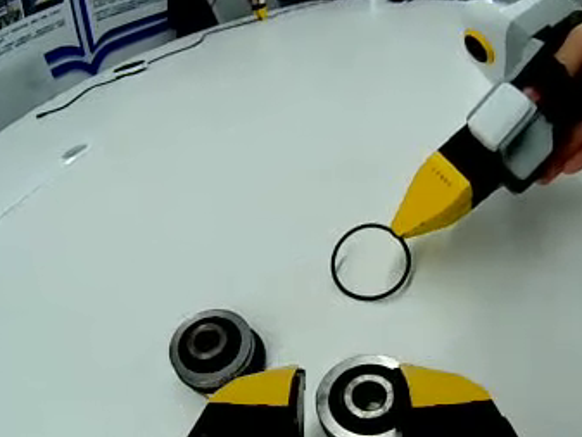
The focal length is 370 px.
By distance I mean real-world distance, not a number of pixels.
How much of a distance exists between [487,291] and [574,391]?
0.07m

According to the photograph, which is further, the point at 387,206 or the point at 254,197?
the point at 254,197

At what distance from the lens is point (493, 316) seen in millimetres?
160

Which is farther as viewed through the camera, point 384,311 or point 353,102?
point 353,102

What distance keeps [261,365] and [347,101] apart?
1.071ft

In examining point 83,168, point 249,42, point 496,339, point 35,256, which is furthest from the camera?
point 249,42

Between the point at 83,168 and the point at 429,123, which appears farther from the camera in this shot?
the point at 83,168

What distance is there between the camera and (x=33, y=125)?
66.3 cm

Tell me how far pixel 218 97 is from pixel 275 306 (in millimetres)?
380

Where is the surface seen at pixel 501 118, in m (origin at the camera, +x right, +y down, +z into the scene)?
(0.098, -0.047, 0.146)

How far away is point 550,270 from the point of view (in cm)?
17.1

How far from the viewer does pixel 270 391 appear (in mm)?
97

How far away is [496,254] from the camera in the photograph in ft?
0.62

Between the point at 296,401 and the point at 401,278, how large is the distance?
0.11 m

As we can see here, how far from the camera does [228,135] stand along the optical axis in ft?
1.24

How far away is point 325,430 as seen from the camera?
4.95 inches

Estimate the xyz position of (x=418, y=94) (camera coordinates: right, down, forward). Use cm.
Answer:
(14.9, -14.8, 39.7)

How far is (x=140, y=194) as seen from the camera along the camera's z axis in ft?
1.03

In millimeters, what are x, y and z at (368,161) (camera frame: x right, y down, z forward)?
(64, -47, 294)

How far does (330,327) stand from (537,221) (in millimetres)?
154

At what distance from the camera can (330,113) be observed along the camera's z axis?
385 millimetres

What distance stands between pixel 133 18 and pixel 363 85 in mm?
2307

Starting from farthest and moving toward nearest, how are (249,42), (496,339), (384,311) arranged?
1. (249,42)
2. (384,311)
3. (496,339)
